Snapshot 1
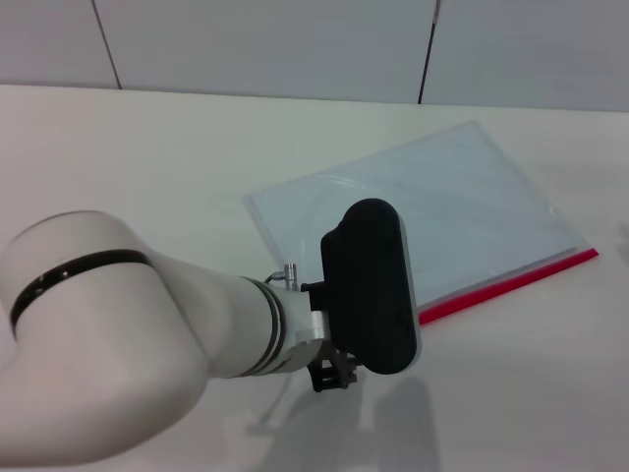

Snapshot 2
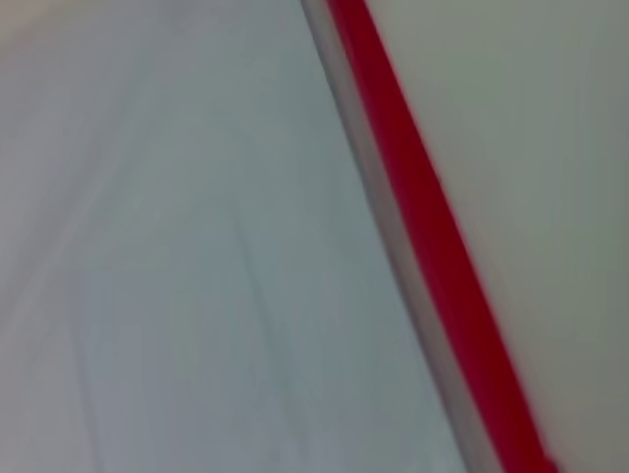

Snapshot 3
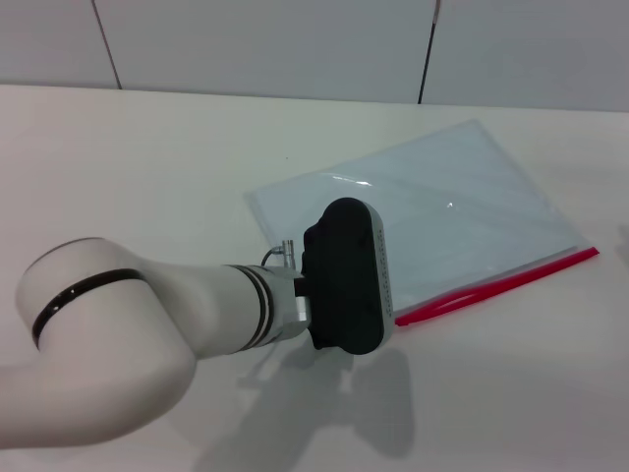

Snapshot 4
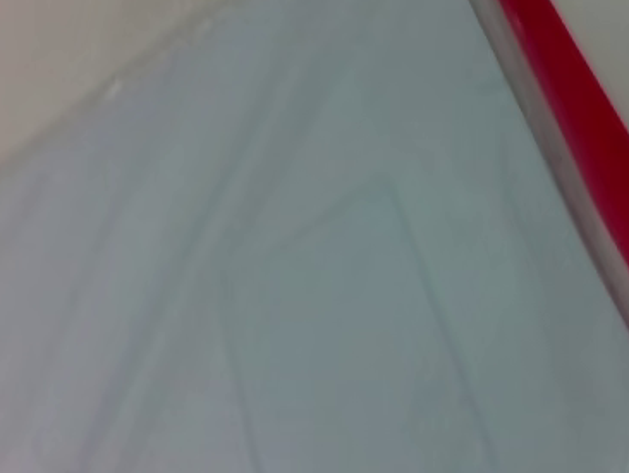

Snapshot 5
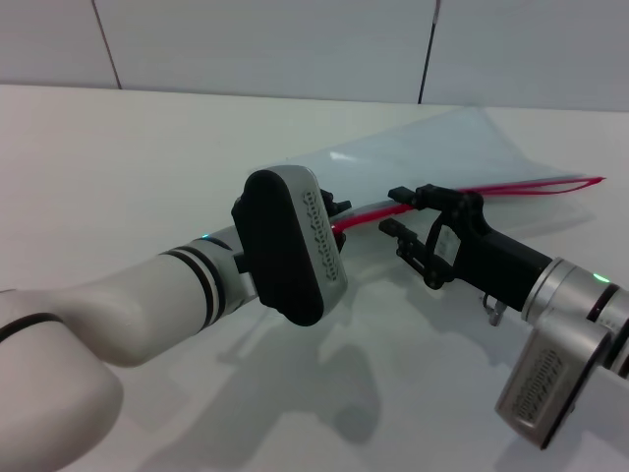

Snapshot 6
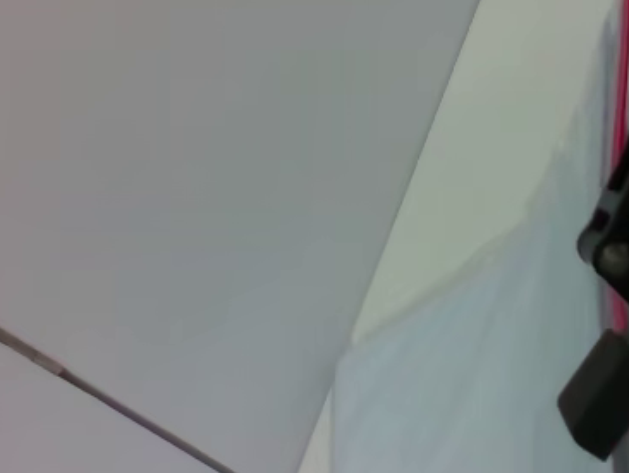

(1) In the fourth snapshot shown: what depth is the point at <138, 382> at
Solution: 12.9 in
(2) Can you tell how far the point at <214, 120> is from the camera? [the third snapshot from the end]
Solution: 13.7 in
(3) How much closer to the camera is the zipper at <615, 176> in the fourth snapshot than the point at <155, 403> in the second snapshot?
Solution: 2.1 in
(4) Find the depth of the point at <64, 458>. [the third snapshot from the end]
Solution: 13.2 in
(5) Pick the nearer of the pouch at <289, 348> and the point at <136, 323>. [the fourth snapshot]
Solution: the pouch at <289, 348>
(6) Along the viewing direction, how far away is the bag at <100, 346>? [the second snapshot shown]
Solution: 12.4 in
